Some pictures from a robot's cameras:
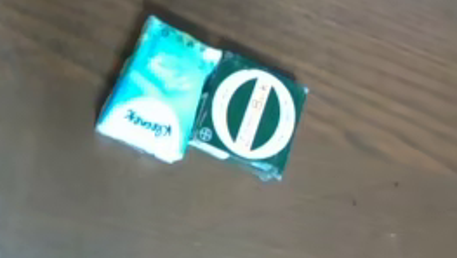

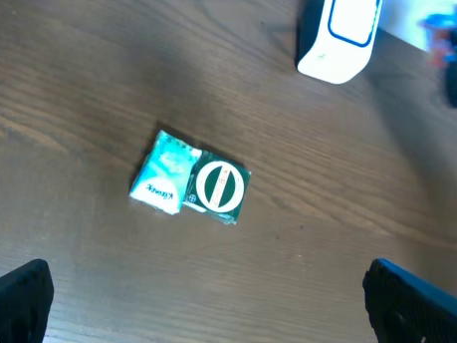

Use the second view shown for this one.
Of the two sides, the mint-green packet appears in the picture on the left.
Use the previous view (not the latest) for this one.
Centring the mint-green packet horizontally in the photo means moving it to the right.
